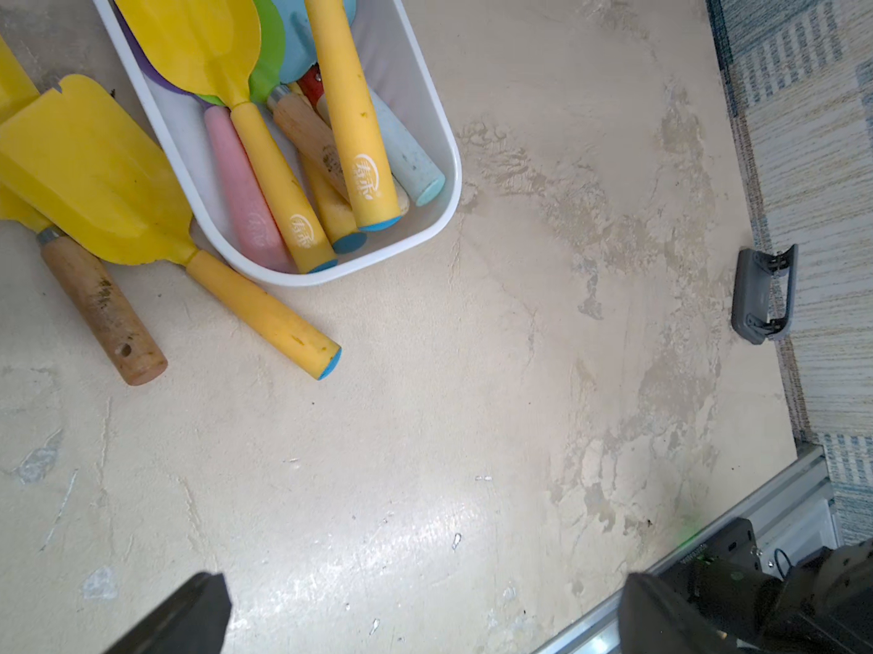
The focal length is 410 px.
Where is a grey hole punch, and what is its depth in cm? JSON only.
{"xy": [761, 294], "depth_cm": 50.7}
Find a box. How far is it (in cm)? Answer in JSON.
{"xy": [448, 191], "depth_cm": 26.1}
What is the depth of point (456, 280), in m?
0.34
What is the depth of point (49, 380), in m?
0.22
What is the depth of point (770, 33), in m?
0.54
